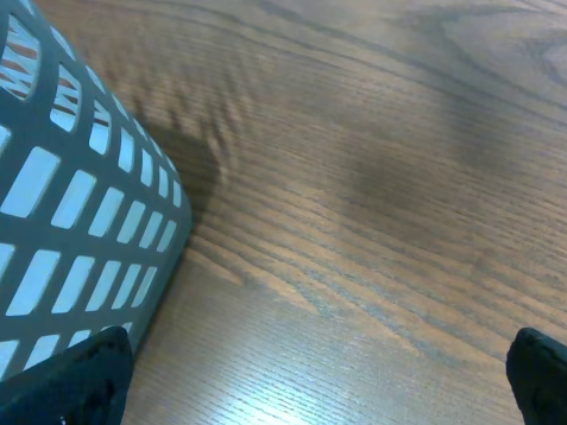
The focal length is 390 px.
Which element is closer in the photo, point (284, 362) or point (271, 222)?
point (284, 362)

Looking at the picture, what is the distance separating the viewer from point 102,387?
88 millimetres

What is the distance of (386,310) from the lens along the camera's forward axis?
0.266m

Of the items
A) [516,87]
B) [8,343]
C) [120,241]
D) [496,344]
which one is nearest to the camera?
[8,343]

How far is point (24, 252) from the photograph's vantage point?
148mm

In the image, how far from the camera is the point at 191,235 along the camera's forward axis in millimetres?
310

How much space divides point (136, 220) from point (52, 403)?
147mm

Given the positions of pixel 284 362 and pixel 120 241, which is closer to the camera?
pixel 120 241

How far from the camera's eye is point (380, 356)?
25.9 centimetres

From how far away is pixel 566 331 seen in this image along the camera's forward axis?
0.238 m

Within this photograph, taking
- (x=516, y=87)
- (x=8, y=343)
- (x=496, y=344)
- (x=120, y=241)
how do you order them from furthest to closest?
(x=516, y=87)
(x=496, y=344)
(x=120, y=241)
(x=8, y=343)

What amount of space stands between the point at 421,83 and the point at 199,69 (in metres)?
0.192

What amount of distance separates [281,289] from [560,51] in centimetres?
28.9

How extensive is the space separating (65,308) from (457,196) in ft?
0.821

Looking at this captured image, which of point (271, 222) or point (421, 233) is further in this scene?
point (271, 222)

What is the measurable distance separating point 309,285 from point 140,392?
0.144m

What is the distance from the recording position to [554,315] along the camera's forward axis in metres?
0.242

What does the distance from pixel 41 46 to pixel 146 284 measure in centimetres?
15.3

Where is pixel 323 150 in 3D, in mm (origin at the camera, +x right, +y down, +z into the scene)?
(33, -50, 306)

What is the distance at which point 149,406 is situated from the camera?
0.284 meters

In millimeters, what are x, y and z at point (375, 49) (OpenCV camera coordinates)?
(78, -138, 320)

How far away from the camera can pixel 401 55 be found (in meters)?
0.313

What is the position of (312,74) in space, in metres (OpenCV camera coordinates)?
(0.025, -0.117, 0.325)
